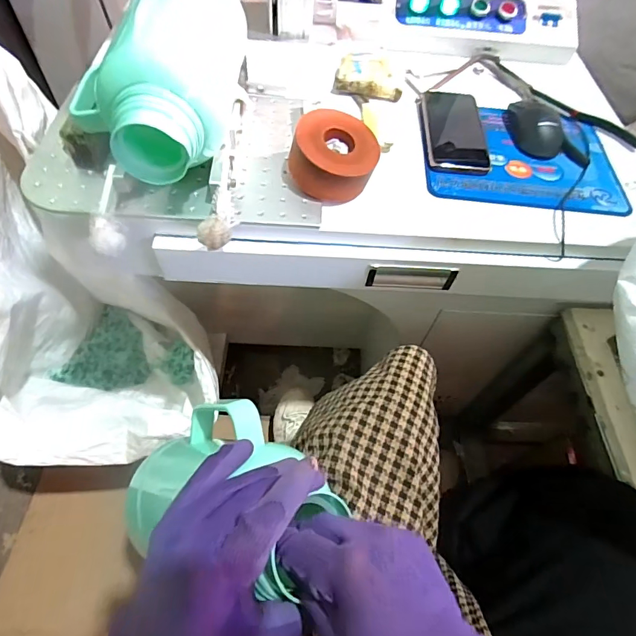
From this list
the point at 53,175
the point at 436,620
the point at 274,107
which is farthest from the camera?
the point at 274,107

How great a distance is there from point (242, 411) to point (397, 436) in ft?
0.53

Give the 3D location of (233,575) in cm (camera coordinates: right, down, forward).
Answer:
(-4.7, 14.4, 23.5)

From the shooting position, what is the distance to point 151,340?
0.90 meters

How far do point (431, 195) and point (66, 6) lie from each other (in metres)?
1.24

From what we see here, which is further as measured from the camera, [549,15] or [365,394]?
[549,15]

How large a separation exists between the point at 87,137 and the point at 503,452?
1.04 m

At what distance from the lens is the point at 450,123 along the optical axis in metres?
0.56

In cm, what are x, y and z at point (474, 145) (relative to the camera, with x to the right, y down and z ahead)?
(20.7, -22.8, 55.6)

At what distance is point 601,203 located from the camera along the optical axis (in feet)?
1.71

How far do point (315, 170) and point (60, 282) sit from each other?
2.518ft

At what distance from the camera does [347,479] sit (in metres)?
0.39

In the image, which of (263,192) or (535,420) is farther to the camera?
(535,420)

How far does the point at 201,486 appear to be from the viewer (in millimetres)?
292

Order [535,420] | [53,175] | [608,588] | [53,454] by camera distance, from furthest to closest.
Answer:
[535,420]
[53,454]
[53,175]
[608,588]

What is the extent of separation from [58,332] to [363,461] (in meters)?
0.77

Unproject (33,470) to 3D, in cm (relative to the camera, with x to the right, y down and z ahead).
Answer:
(-56.1, 30.2, 82.9)

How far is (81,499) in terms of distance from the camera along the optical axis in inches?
31.83

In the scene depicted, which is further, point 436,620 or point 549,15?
point 549,15

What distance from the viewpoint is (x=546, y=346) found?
62.9cm

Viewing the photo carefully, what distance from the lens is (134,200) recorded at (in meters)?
0.47

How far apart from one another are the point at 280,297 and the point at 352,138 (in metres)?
0.64

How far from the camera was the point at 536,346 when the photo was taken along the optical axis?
661 mm
